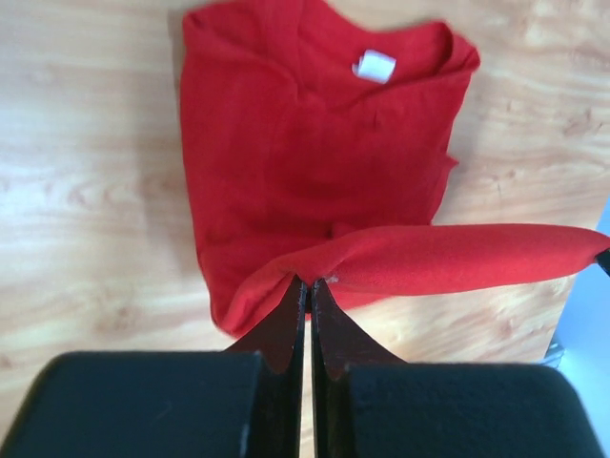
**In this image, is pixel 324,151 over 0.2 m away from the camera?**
Yes.

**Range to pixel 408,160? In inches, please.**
Close to 13.4 in.

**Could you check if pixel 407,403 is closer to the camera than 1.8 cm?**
No.

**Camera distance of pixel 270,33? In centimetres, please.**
Estimated at 24.2 cm.

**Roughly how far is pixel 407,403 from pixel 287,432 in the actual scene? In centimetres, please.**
Around 3.8 cm, point to point.

